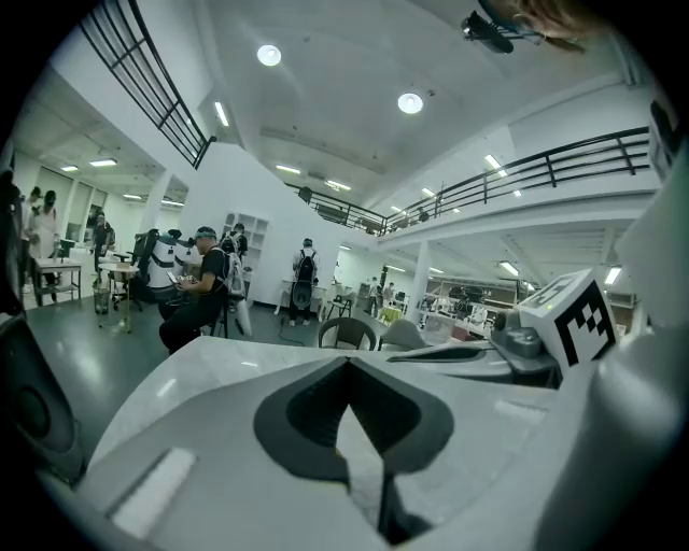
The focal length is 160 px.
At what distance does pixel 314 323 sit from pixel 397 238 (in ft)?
10.507

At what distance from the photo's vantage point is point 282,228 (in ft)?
10.752

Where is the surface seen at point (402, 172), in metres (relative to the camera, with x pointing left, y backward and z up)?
(-1.907, -4.804, 3.563)

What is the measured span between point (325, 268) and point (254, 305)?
1.764 metres

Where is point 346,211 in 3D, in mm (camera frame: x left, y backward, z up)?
(-11, -5338, 2267)

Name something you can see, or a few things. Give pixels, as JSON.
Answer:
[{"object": "balcony railing", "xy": [560, 163]}]

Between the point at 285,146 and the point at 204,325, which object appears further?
the point at 285,146

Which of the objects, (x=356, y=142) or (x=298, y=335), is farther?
(x=356, y=142)

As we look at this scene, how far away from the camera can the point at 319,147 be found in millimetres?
4937

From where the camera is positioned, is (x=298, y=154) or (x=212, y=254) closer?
(x=212, y=254)

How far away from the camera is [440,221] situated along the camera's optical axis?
9.531 ft

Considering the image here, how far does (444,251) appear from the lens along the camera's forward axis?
3.711 meters

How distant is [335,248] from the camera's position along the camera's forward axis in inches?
149.98

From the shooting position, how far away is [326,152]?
5.068 metres

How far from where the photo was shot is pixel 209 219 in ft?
8.757

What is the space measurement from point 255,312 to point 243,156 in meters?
3.513

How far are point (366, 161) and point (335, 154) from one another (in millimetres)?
1192

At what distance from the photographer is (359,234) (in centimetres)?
514.9
